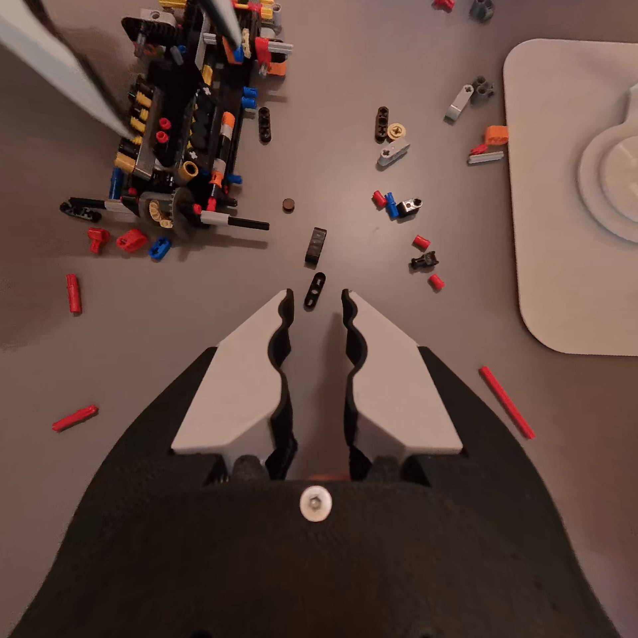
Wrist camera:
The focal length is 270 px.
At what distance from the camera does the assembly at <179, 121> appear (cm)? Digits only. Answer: 15.0
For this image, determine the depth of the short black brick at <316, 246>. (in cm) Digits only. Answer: 16.7
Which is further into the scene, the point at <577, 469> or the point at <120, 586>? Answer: point at <577, 469>
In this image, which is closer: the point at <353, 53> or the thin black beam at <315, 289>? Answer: thin black beam at <315, 289>
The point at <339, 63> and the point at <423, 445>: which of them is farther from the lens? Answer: point at <339, 63>
